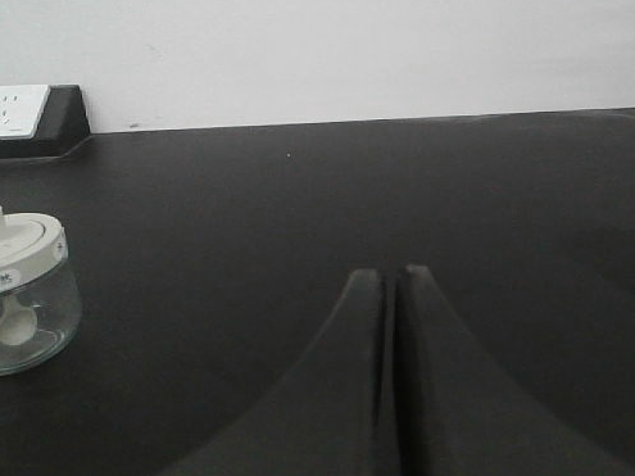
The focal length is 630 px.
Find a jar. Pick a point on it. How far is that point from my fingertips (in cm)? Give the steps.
Where the fingertips would meet: pixel (389, 315), depth ≈ 12.0 cm
Jar: pixel (27, 291), depth ≈ 37.8 cm
Forward = object depth - fingertip depth = 37.8 - 12.0 = 25.8 cm
Right of the fingertips ≈ -21.4 cm
Down from the fingertips ≈ 4.9 cm
Straight-line distance = √(forward² + right² + down²) = √(25.8² + (-21.4)² + 4.9²) = 33.9 cm
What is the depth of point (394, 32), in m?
0.841
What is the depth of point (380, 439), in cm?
33.6
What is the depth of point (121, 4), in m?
0.811
